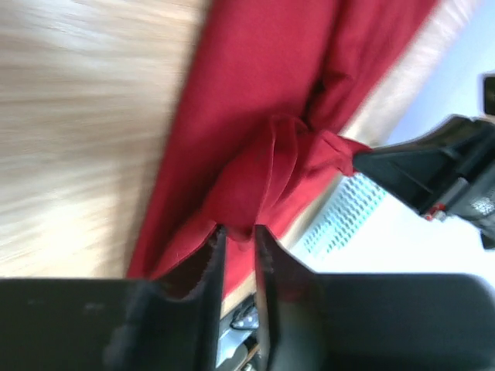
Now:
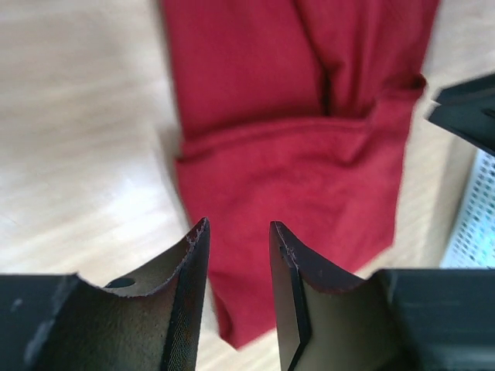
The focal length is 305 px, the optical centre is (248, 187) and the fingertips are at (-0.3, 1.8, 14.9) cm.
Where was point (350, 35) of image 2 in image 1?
[361, 44]
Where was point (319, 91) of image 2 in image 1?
[309, 93]
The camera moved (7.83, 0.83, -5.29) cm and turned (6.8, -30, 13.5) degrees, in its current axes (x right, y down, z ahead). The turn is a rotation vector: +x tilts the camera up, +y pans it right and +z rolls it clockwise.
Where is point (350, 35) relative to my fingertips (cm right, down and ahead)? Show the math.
Match in image 1: (361, 44)
Lens distortion: small
Without the rotation = (361, 44) rotated by (-6.8, 30, -13.5) degrees = (539, -11)
Disparity in x = 539 - 350 = 189 px
Pixels from centre = 539 - 248 = 291 px
Depth = (focal length * move right - pixels from centre * move ahead) / disparity = (305 * 7.83 - 291 * (-5.29)) / 189 = (2388.15 - (-1539.39)) / 189 = 3927.54 / 189 = 20.8 cm
Right of the camera: about 7.1 cm
Down from the camera: about -10.5 cm
From the fingertips = (right, down, depth) - fingertips = (7.1, -10.5, 20.8) - (-0.3, 1.8, 14.9) = (7.4, -12.3, 5.9) cm
Would closing now pinch that exact spot? no
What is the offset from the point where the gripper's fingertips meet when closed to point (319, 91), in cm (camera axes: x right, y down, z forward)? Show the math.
Match in image 1: (309, 93)
Lens distortion: small
Without the rotation = (309, 93) rotated by (-6.8, 30, -13.5) degrees = (478, 76)
Disparity in x = 478 - 319 = 159 px
Pixels from centre = 478 - 248 = 230 px
Depth = (focal length * move right - pixels from centre * move ahead) / disparity = (305 * 7.83 - 230 * (-5.29)) / 159 = (2388.15 - (-1216.7)) / 159 = 3604.85 / 159 = 22.7 cm
Right of the camera = (x - centre x) * depth / focal length = (319 - 248) * 22.7 / 305 = 5.3 cm
Down from the camera = (y - centre y) * depth / focal length = (91 - 187) * 22.7 / 305 = -7.1 cm
From the fingertips = (right, down, depth) - fingertips = (5.3, -7.1, 22.7) - (-0.3, 1.8, 14.9) = (5.6, -8.9, 7.8) cm
Would closing now pinch that exact spot? no
